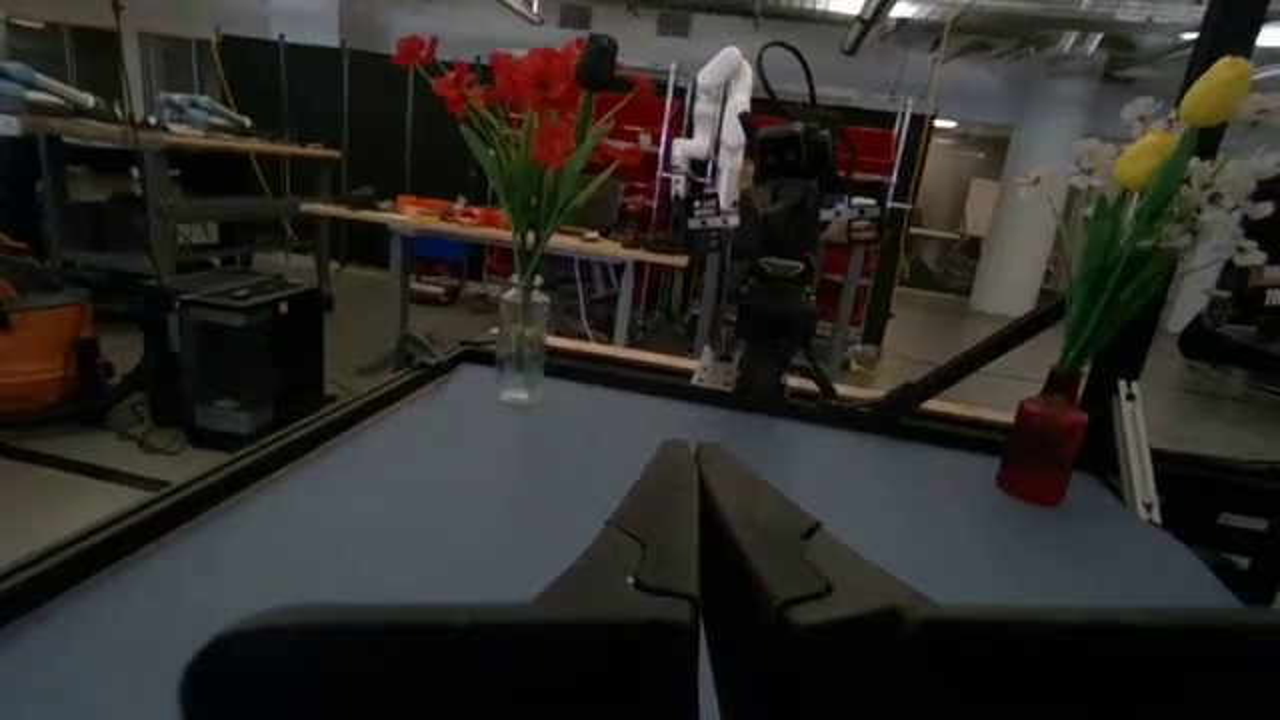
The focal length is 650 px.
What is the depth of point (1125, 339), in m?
0.664
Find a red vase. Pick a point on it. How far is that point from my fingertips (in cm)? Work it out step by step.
Where the fingertips would meet: at (704, 478), depth: about 11.0 cm
Red vase: at (1041, 451), depth: about 59.4 cm
Forward = object depth - fingertip depth = 59.4 - 11.0 = 48.4 cm
Right of the fingertips: about 35.7 cm
Down from the fingertips: about 6.0 cm
Distance = sqrt(forward^2 + right^2 + down^2) = sqrt(48.4^2 + 35.7^2 + 6.0^2) = 60.4 cm
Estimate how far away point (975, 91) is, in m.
4.557
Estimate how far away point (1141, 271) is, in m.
0.533
